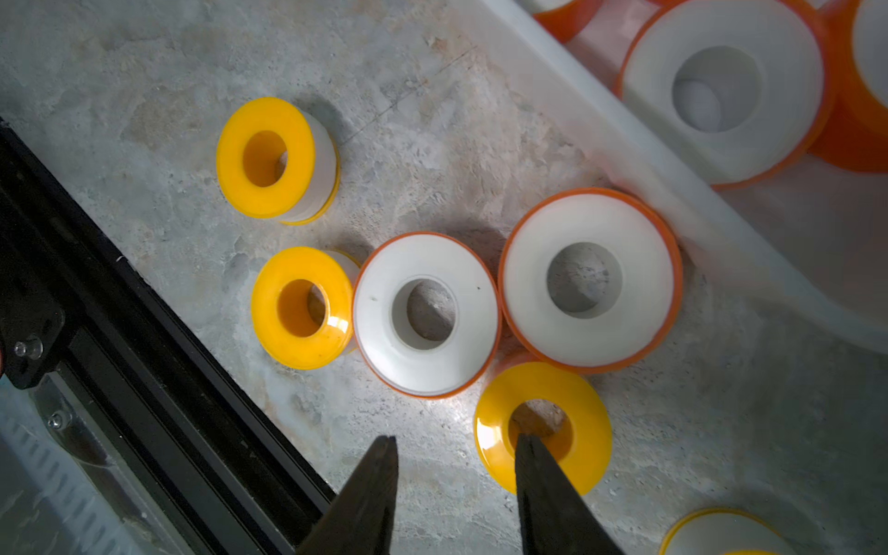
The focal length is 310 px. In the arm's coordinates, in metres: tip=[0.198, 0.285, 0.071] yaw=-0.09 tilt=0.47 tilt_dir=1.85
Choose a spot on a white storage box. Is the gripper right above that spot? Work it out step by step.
White storage box: pixel (787, 237)
Where the gripper would land: (468, 396)
Offset right in the image: about 0.134 m
Offset up in the image: about 0.065 m
Image right, in the arm's axes = (cos(yaw), sin(yaw)) = (cos(-0.09), sin(-0.09)) = (0.996, -0.090)
Image up, in the arm's axes = (-sin(yaw), cos(yaw)) = (0.090, 0.996)
Move = offset right * image right + offset up * image up = 0.134 * (0.996, -0.090) + 0.065 * (0.090, 0.996) = (0.139, 0.053) m
Goal = tip + move = (0.198, 0.285) + (0.139, 0.053) = (0.337, 0.338) m
Length of the move = sqrt(0.139^2 + 0.053^2) = 0.149 m
Lined up (within 0.02 m)? 0.149 >= 0.02, so no
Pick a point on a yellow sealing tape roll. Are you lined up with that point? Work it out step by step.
Yellow sealing tape roll: pixel (303, 345)
Where the gripper would land: (468, 396)
Offset right in the image: about -0.083 m
Offset up in the image: about 0.016 m
Image right, in the arm's axes = (cos(yaw), sin(yaw)) = (cos(-0.09), sin(-0.09)) = (0.996, -0.090)
Image up, in the arm's axes = (-sin(yaw), cos(yaw)) = (0.090, 0.996)
Move = offset right * image right + offset up * image up = -0.083 * (0.996, -0.090) + 0.016 * (0.090, 0.996) = (-0.081, 0.023) m
Goal = tip + move = (0.198, 0.285) + (-0.081, 0.023) = (0.117, 0.308) m
Length of the move = sqrt((-0.081)^2 + 0.023^2) = 0.084 m
Lined up (within 0.02 m)? 0.084 >= 0.02, so no
